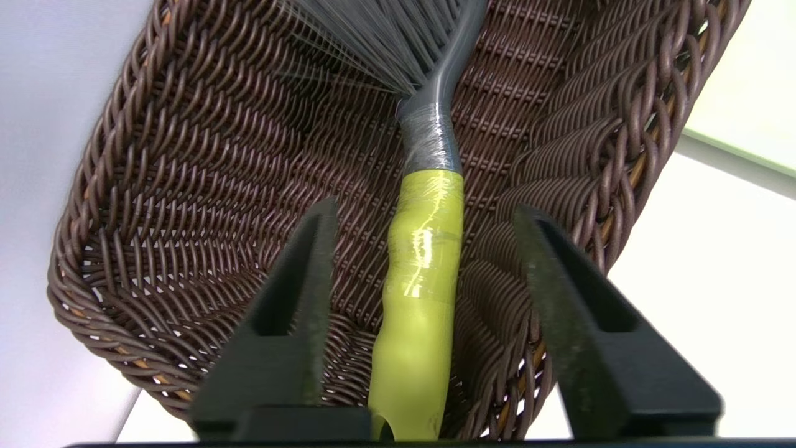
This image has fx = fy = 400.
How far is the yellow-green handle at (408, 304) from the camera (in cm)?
14.9
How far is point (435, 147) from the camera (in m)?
0.17
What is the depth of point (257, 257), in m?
0.25
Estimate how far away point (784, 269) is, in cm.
19.4
